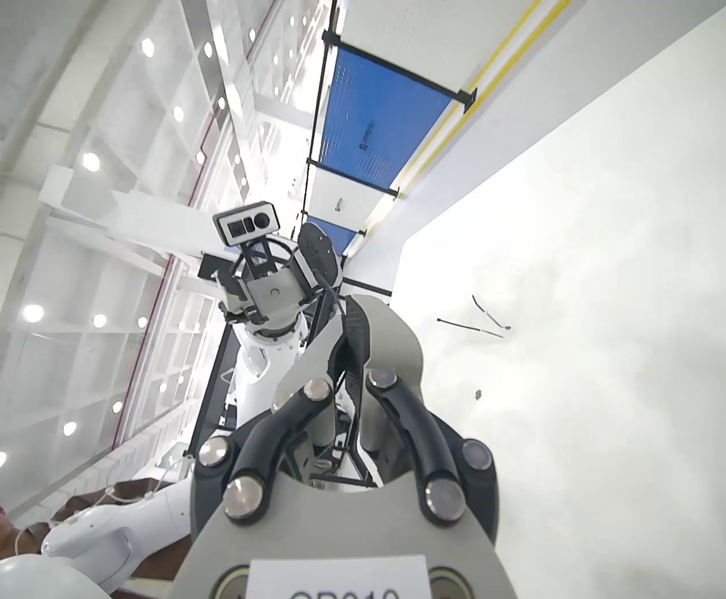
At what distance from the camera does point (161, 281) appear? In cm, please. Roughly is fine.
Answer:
459cm
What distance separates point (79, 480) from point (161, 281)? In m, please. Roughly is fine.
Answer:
2.91m
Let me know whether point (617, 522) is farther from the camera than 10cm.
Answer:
Yes
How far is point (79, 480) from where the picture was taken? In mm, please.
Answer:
3274mm
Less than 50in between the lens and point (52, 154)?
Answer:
No
